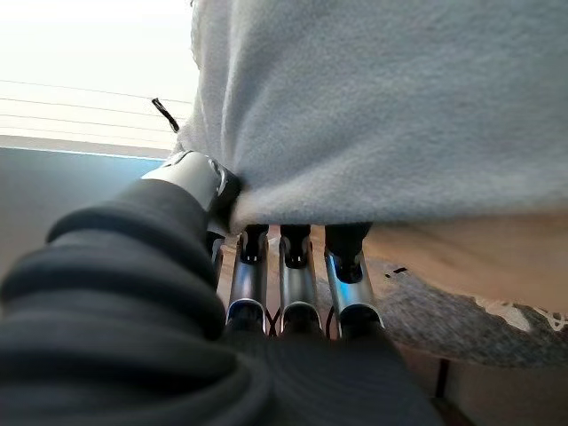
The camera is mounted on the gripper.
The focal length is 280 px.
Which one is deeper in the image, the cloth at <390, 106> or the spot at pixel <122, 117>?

spot at pixel <122, 117>

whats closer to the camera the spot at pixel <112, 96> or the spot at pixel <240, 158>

spot at pixel <240, 158>

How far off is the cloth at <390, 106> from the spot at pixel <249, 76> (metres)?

0.054

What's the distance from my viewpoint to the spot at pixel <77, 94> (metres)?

1.233

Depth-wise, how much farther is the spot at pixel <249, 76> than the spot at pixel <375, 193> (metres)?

0.024

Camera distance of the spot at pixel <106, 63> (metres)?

1.233

